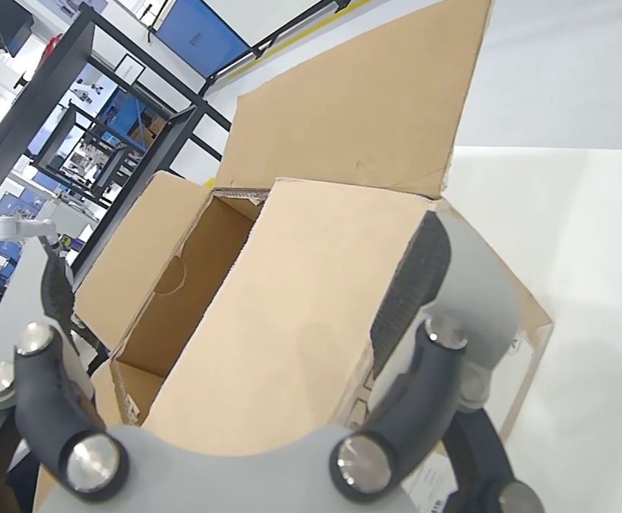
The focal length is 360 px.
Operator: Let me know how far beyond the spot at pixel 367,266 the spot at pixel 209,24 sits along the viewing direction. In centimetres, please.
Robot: 314.9
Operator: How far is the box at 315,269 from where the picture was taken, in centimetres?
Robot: 22.9
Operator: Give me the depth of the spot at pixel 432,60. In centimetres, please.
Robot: 21.0
